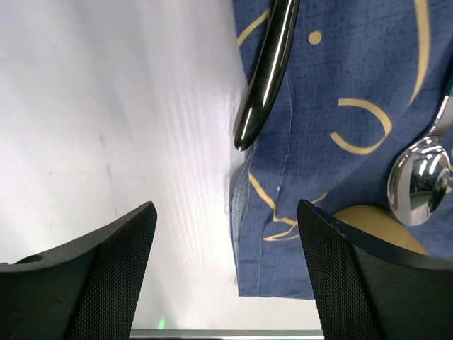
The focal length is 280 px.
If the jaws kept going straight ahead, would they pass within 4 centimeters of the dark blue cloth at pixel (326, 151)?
No
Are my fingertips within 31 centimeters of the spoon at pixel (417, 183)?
Yes
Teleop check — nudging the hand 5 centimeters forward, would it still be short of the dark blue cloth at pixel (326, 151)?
No
